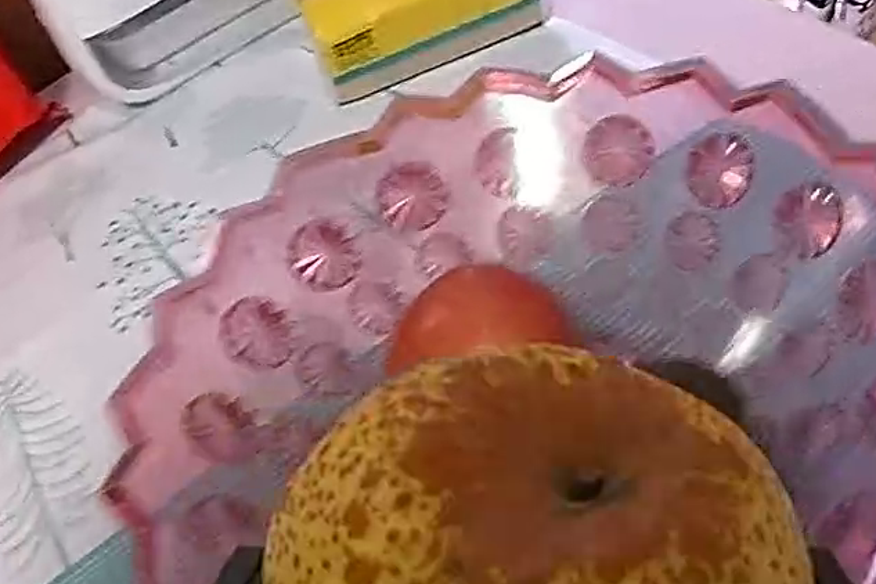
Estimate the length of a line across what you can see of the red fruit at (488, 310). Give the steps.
Physical span ~ 5.1 cm
Edges: (398, 325), (557, 299)
Span in pixels = sqrt((557 - 398)**2 + (325 - 299)**2) = 161 px
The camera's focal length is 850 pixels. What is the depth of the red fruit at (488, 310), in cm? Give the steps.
Depth = focal length * physical span / span in pixels = 850 * 5.1 / 161 = 26.9 cm
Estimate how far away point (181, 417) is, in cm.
26.6
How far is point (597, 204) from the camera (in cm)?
33.5
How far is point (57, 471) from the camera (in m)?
0.338
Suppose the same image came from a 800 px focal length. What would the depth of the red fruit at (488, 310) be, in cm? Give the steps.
Depth = focal length * physical span / span in pixels = 800 * 5.1 / 161 = 25.3 cm
